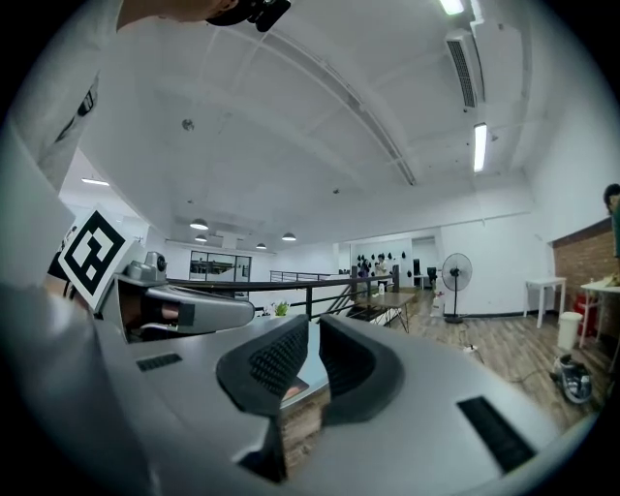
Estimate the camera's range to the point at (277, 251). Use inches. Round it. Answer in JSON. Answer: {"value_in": 275}
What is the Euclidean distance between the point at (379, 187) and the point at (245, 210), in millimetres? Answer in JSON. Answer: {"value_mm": 4545}
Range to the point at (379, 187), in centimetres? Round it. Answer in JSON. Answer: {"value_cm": 389}
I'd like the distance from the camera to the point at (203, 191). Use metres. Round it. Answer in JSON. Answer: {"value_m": 3.61}
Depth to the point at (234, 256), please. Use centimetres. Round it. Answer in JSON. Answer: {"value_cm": 667}
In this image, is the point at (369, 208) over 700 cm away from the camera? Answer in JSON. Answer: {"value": false}
